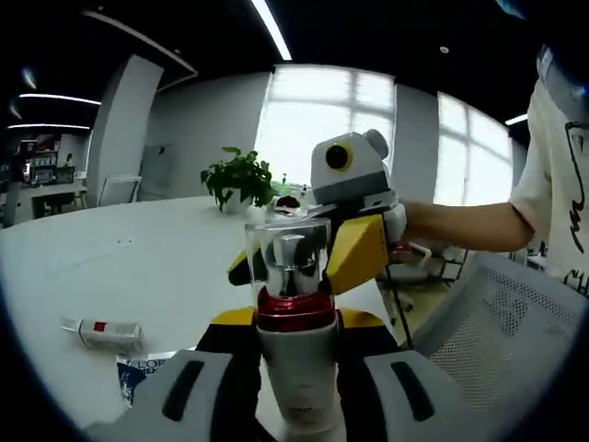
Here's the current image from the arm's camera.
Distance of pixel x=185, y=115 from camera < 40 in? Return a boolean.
false

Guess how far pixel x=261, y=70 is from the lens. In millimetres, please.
2244 mm

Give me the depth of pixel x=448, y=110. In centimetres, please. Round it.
183 cm

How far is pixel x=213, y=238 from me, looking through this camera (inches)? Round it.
21 in

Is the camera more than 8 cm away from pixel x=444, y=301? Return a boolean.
true

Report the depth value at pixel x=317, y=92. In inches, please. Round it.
87 in

